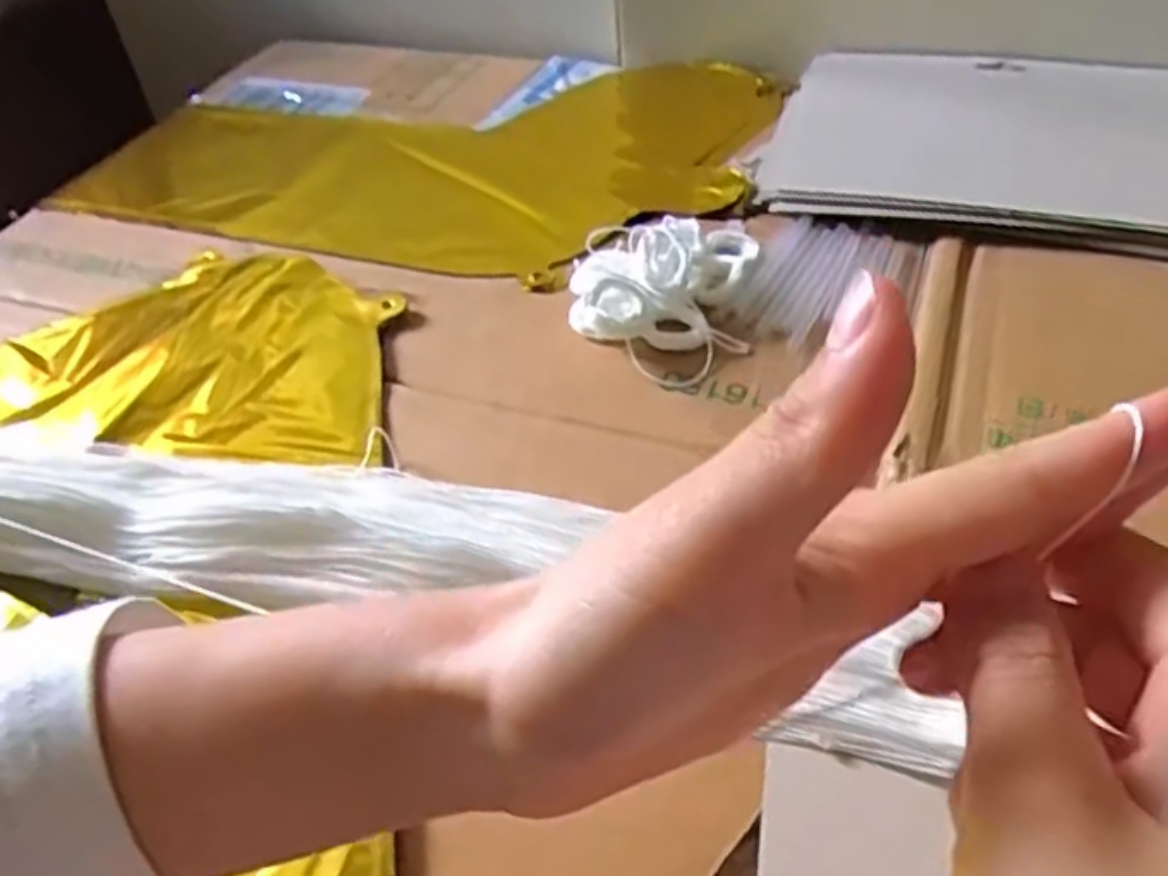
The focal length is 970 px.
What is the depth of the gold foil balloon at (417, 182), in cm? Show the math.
Edge pixels: (45, 201), (749, 142)
Actual size ≈ 39.5 cm
Size in pixels = √((749 − 45)² + (201 − 142)²) = 706 px
Distance = focal length × actual size ÷ size in pixels = 970 × 39.5 ÷ 706 = 54.3 cm
